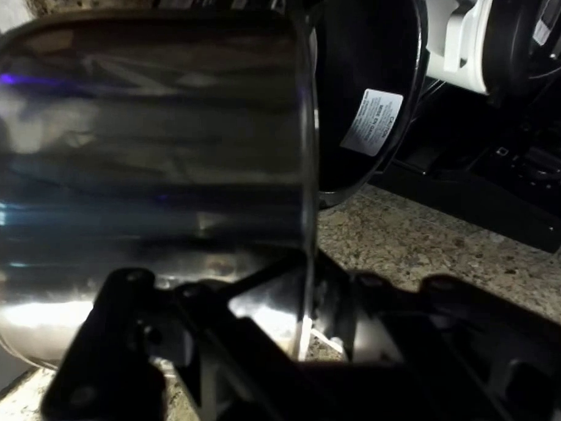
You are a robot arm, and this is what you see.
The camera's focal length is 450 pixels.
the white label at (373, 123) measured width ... 4.1 cm
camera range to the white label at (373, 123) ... 48.7 cm
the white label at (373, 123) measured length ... 6.9 cm
